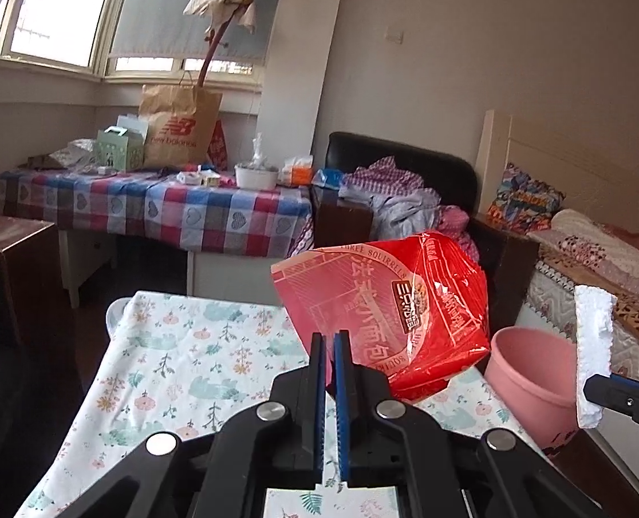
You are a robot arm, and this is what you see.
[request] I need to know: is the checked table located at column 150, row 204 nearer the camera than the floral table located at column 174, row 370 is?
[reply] No.
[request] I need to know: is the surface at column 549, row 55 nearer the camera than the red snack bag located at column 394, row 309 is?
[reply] No.
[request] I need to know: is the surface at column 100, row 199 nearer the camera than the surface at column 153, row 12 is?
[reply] Yes.
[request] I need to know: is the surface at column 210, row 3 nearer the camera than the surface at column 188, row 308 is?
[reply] No.
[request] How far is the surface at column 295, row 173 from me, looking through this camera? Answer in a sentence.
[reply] The distance between the lens and the surface at column 295, row 173 is 59.9 inches.
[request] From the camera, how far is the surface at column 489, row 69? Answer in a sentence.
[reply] The z-distance from the camera to the surface at column 489, row 69 is 65.8 inches.
